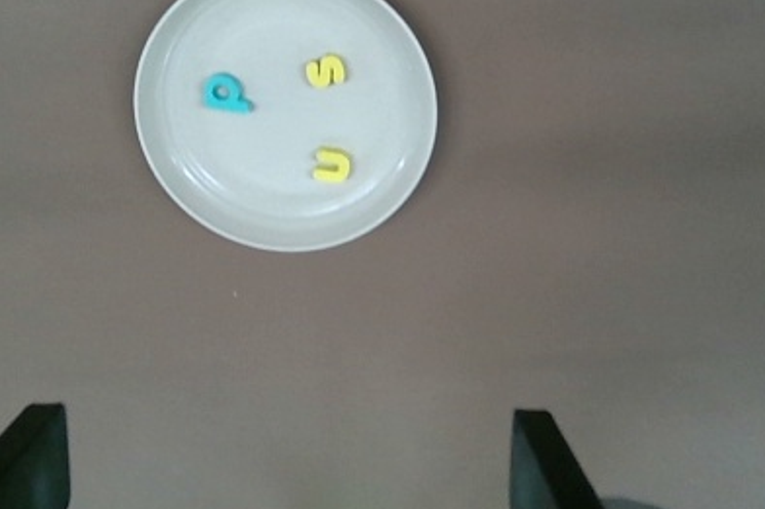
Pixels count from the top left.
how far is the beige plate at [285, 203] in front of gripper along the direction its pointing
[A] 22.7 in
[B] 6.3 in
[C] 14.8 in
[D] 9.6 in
[C]
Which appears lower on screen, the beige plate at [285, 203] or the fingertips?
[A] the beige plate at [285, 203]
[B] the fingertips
[B]
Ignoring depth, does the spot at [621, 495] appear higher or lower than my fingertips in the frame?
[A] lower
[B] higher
[A]
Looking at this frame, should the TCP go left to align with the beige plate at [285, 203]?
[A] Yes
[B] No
[A]
